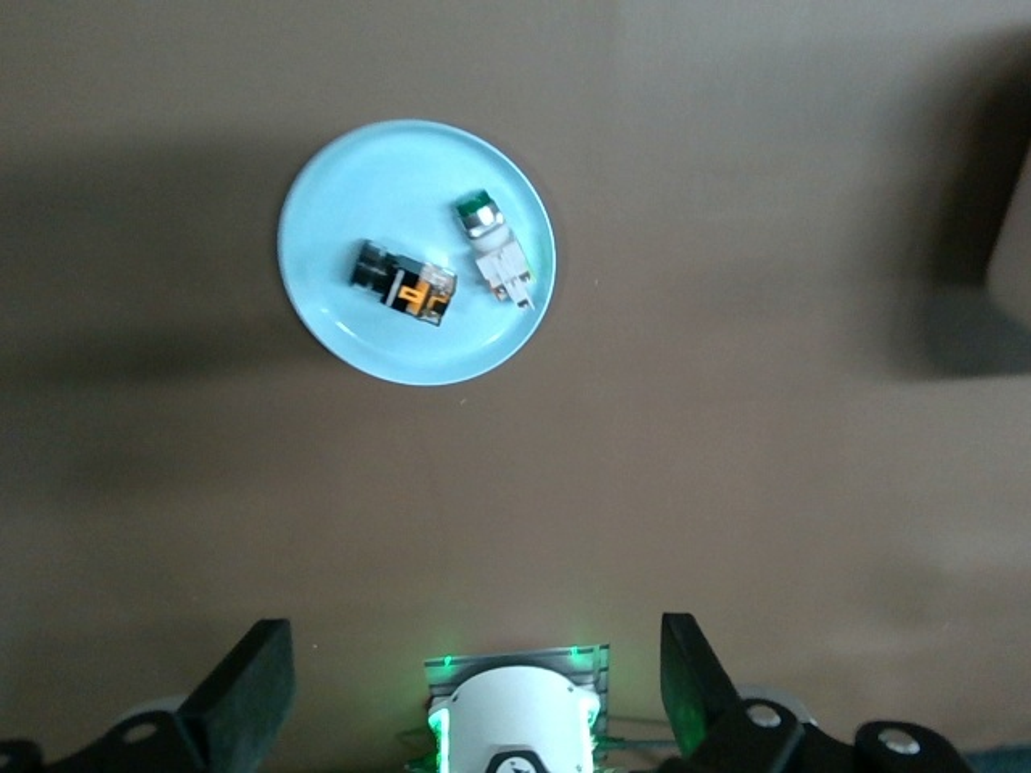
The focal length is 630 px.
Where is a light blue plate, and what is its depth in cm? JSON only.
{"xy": [384, 184], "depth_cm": 40.7}
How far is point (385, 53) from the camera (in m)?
0.373
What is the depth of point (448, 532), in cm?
56.2
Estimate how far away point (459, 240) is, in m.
0.430
